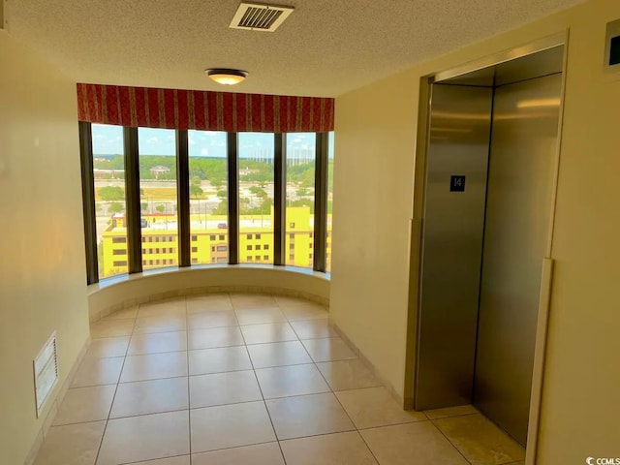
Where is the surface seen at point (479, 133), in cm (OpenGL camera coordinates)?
(108, 63, -292)

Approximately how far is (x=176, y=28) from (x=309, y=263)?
4055 millimetres

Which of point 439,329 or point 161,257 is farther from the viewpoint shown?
point 161,257

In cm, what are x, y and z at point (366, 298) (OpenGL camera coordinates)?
(46, -54, -373)

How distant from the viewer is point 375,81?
3447 mm

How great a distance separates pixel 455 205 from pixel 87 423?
8.88ft

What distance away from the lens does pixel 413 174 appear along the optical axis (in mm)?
2926

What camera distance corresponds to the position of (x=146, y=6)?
70.5 inches

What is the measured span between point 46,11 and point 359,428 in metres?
2.75

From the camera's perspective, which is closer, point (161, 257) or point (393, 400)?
point (393, 400)

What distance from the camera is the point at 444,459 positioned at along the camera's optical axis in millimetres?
2590

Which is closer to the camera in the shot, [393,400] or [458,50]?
[458,50]

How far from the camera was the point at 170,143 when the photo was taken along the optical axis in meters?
5.43

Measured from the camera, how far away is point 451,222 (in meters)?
2.96

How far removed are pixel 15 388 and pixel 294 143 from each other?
4093 millimetres

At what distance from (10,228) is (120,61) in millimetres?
1207

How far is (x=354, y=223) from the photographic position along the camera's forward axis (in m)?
4.00

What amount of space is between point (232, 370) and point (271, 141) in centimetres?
306

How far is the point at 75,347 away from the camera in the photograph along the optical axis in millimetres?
3531

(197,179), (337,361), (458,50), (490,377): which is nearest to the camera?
(458,50)

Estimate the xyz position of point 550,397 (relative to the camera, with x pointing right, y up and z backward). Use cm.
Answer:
(102, -70, -194)

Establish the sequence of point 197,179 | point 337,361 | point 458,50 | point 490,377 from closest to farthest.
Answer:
point 458,50, point 490,377, point 337,361, point 197,179

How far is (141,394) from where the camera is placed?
10.6ft
